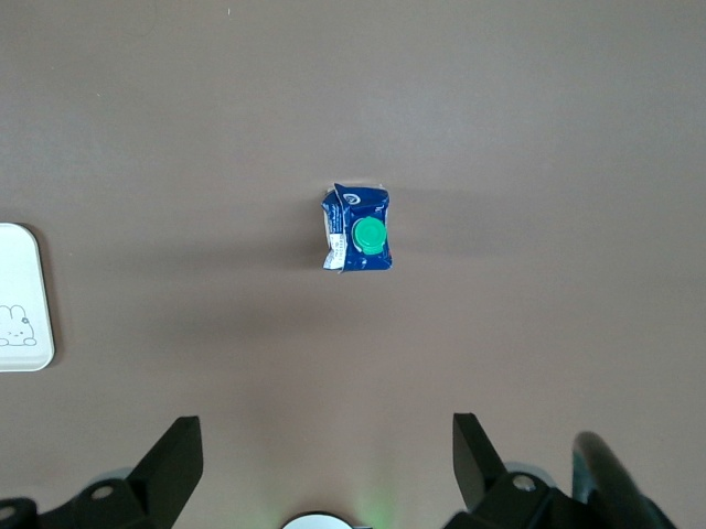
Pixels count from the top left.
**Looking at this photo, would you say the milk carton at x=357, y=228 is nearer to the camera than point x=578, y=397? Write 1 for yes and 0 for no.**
1

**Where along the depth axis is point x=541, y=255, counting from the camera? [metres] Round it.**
0.61 metres.

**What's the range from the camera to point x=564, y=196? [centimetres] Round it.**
59 centimetres.

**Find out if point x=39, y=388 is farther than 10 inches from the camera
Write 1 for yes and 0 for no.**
1

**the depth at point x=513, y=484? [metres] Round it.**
0.11 metres.

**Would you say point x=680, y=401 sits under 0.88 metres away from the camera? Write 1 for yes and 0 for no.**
1

